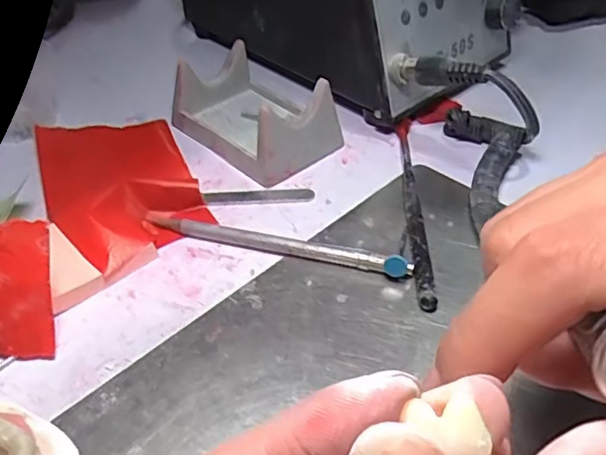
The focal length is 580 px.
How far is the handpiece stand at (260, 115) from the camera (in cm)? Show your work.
Endpoints: (178, 61), (324, 158)
Physical size ~ 11.0 cm
Size in pixels = sqrt((324 - 178)**2 + (158 - 61)**2) = 175 px
Depth = focal length * physical size / size in pixels = 580 * 11.0 / 175 = 36.5 cm
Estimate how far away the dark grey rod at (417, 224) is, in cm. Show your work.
Endpoints: (400, 139), (428, 312)
Physical size ~ 9.4 cm
Size in pixels = sqrt((428 - 400)**2 + (312 - 139)**2) = 175 px
Depth = focal length * physical size / size in pixels = 580 * 9.4 / 175 = 31.2 cm
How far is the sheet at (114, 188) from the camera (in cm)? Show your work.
Endpoints: (38, 126), (111, 273)
Physical size ~ 9.4 cm
Size in pixels = sqrt((111 - 38)**2 + (273 - 126)**2) = 164 px
Depth = focal length * physical size / size in pixels = 580 * 9.4 / 164 = 33.2 cm
